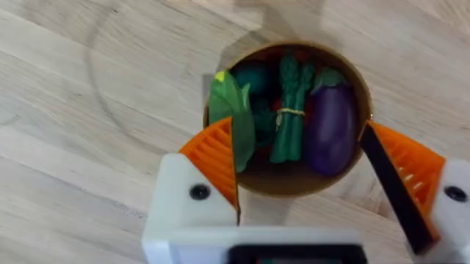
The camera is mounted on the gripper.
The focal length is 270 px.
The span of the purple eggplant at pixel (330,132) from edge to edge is 4.2 centimetres.
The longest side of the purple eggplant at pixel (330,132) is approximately 8.0 centimetres.
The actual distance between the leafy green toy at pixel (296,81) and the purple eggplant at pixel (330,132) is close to 5.6 centimetres.
